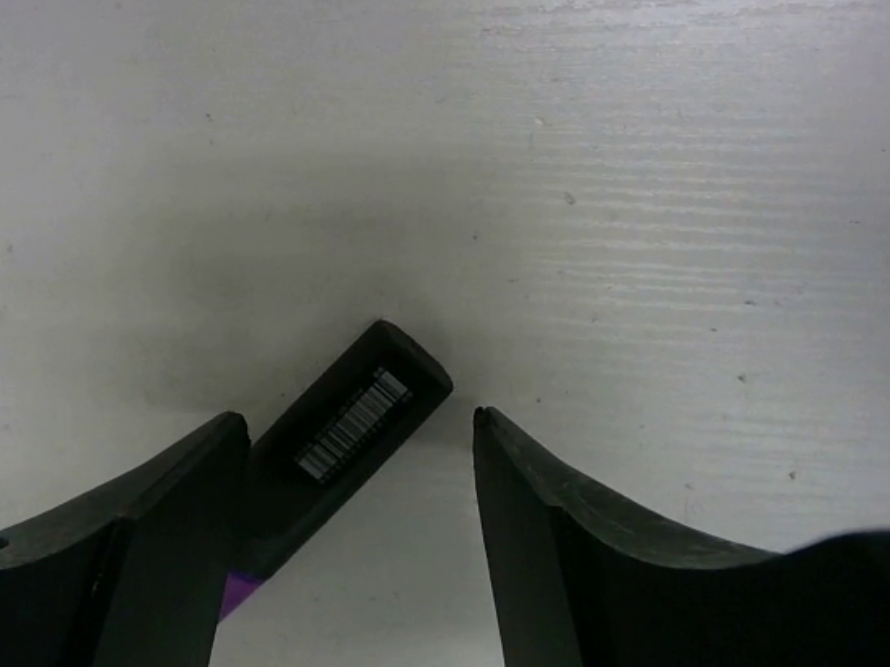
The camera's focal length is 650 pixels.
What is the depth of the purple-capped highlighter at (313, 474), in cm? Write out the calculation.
Physical span ≈ 2.6 cm
Opposite edges: (268, 429), (343, 504)
Span in the image = sqrt((343 - 268)^2 + (504 - 429)^2) = 106 px
Distance = focal length * physical span / span in the image = 650 * 2.6 / 106 = 15.9 cm
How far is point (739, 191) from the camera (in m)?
0.131
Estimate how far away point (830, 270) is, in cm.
13.3
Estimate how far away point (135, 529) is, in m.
0.082
